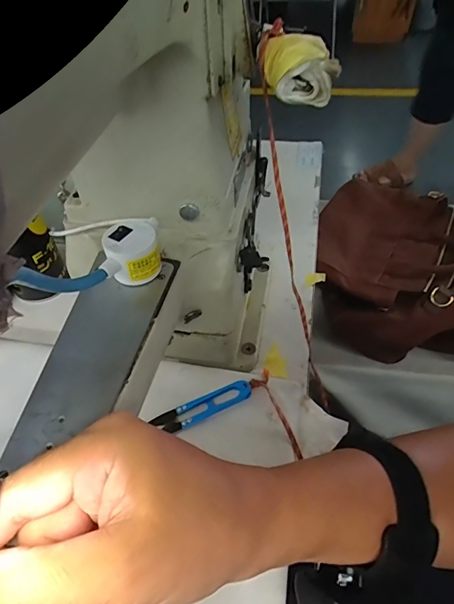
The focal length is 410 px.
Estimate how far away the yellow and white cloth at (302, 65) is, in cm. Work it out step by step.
Edge pixels: (263, 69), (341, 69)
Real size ≈ 4.5 cm
Size in pixels = 341 - 263 = 78 px
Depth = focal length * real size / size in pixels = 410 * 4.5 / 78 = 23.7 cm
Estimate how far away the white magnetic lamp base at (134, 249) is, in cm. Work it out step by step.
Edge pixels: (131, 220), (131, 286)
Real size ≈ 4.7 cm
Size in pixels = 286 - 220 = 66 px
Depth = focal length * real size / size in pixels = 410 * 4.7 / 66 = 29.2 cm
